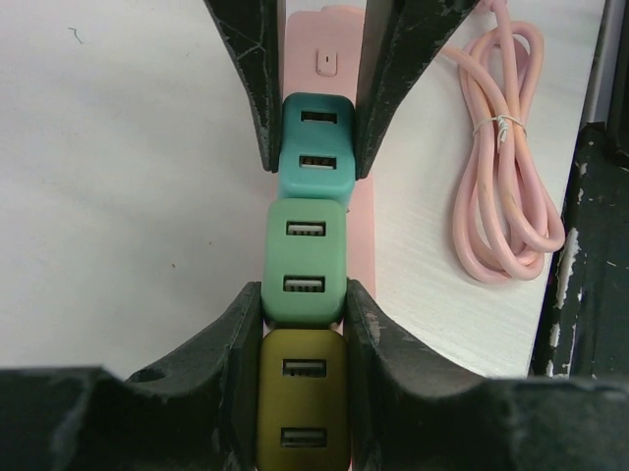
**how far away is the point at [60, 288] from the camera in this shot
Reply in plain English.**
The point at [60, 288] sits about 196 millimeters away.

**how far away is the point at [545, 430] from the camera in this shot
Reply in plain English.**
The point at [545, 430] sits about 32 millimeters away.

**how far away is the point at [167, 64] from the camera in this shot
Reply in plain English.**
The point at [167, 64] sits about 257 millimeters away.

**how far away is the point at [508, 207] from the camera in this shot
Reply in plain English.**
The point at [508, 207] sits about 205 millimeters away.

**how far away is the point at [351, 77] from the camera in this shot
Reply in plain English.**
The point at [351, 77] sits about 216 millimeters away.

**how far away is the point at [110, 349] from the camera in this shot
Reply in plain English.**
The point at [110, 349] sits about 187 millimeters away.

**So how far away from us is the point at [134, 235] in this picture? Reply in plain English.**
Approximately 209 millimeters.

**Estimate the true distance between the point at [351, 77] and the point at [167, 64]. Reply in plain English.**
roughly 118 millimeters

